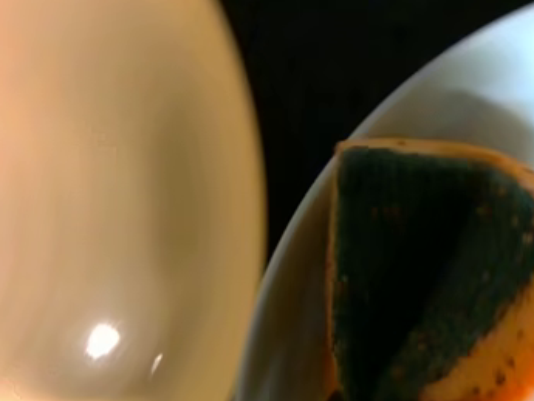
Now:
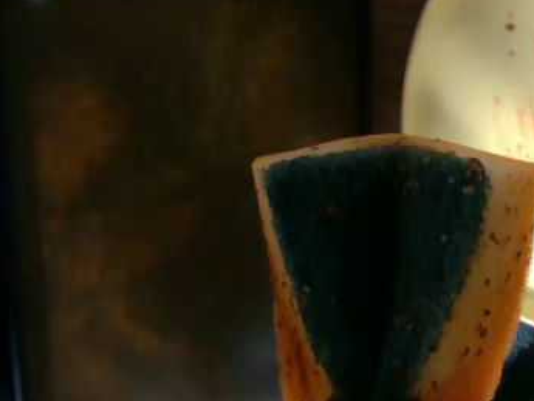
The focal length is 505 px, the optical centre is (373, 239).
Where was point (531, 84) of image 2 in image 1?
out of view
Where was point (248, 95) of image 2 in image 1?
out of view
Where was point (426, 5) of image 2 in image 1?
out of view
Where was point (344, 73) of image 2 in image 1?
out of view
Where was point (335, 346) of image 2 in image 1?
on the gripper
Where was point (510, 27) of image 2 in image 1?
out of view
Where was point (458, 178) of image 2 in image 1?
on the gripper
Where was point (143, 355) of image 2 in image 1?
out of view
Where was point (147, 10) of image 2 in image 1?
out of view
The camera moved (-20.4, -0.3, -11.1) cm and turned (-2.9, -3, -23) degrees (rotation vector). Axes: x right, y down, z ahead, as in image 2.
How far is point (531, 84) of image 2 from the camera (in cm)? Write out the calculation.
In image 1: out of view, so can't triangulate
Depth: about 21.8 cm
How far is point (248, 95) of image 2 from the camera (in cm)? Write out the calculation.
In image 1: out of view, so can't triangulate
Depth: about 22.7 cm
